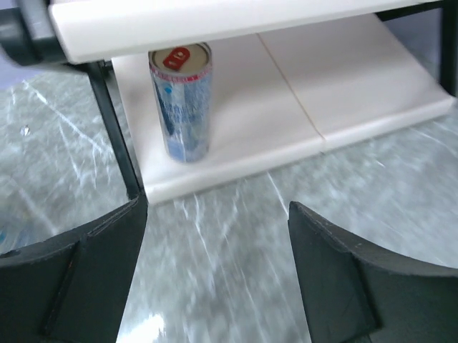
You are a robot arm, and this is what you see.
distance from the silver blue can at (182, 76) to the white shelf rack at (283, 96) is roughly 20.9 centimeters
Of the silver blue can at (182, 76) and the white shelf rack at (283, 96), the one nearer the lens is the silver blue can.
